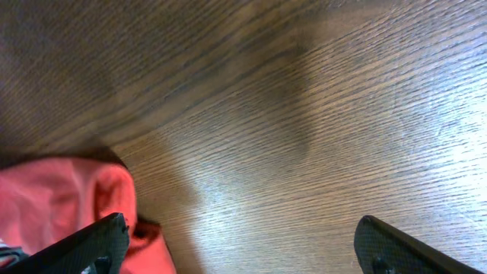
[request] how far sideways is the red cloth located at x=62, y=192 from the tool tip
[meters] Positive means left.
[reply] 0.146
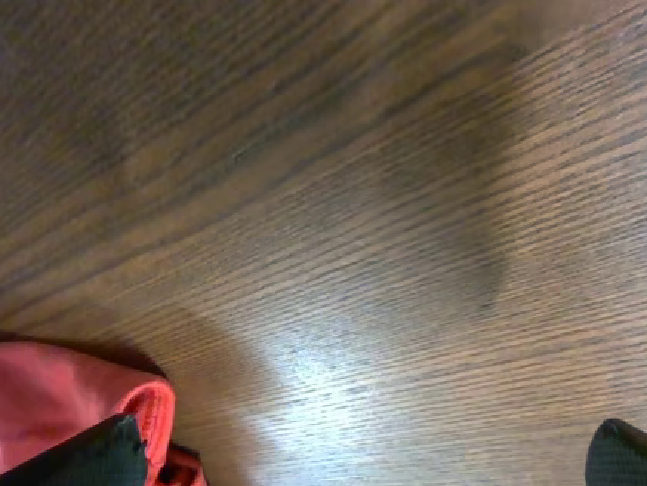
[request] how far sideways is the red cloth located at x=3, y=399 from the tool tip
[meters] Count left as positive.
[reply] 0.149
